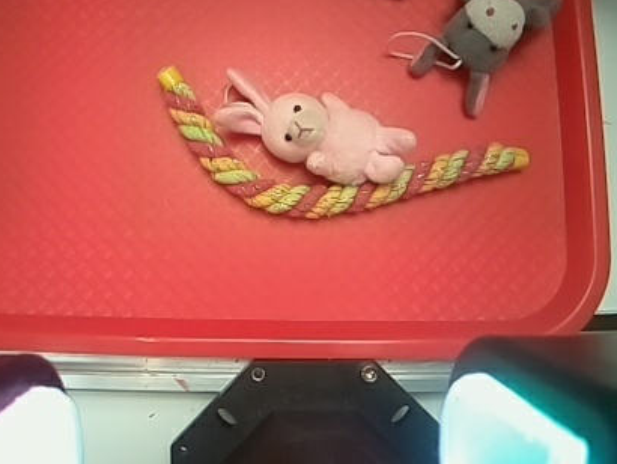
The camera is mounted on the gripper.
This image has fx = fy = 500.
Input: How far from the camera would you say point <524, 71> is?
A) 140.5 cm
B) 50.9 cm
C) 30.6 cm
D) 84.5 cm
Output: C
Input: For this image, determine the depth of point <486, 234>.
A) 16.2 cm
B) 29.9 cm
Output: B
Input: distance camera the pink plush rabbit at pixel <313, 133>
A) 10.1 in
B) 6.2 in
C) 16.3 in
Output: A
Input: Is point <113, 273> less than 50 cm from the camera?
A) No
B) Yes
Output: B
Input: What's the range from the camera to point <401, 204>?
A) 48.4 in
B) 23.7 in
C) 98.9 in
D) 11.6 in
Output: D
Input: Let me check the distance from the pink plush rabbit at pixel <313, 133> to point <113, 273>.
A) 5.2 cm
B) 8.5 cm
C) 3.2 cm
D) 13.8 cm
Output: D
